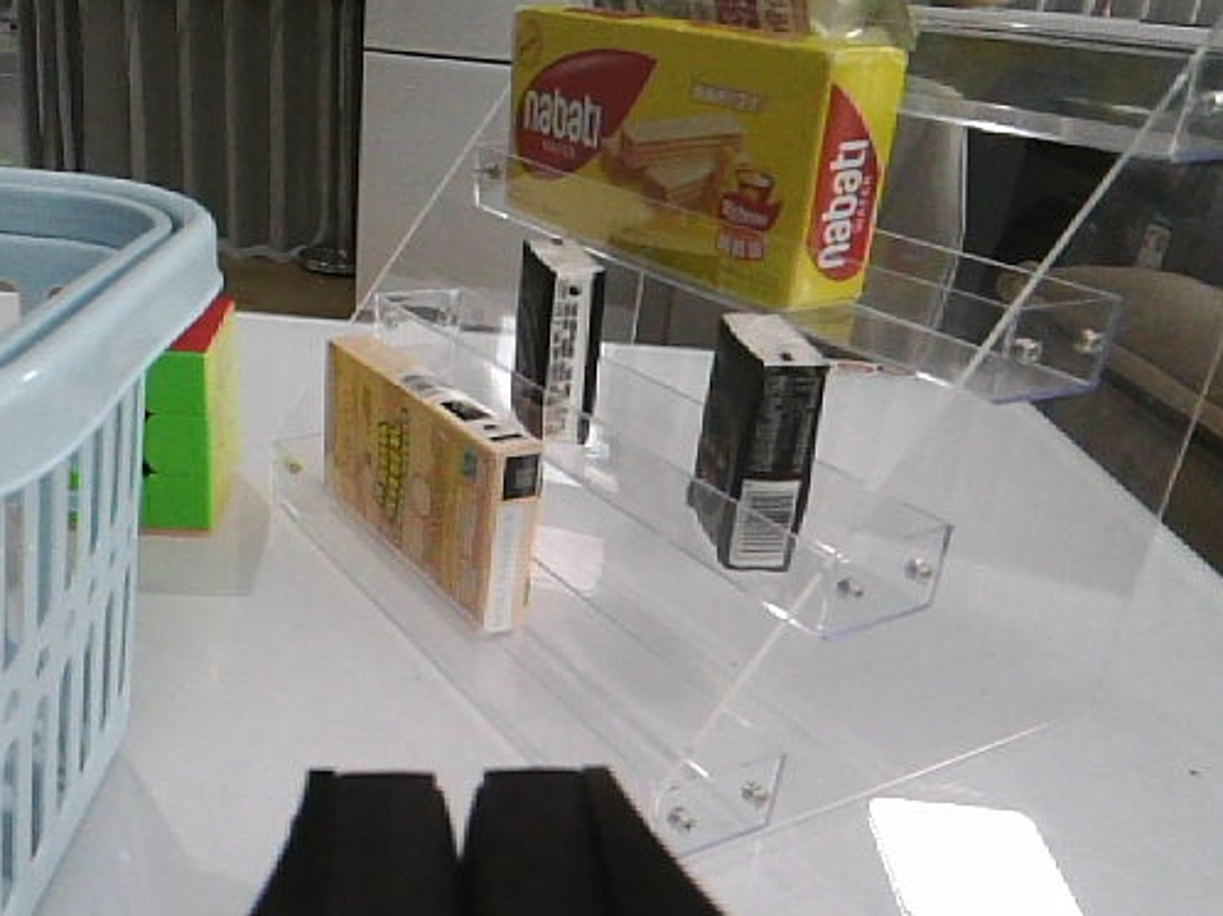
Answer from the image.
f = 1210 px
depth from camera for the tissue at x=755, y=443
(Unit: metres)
0.383 m.
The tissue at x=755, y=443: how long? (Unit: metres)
0.083 m.
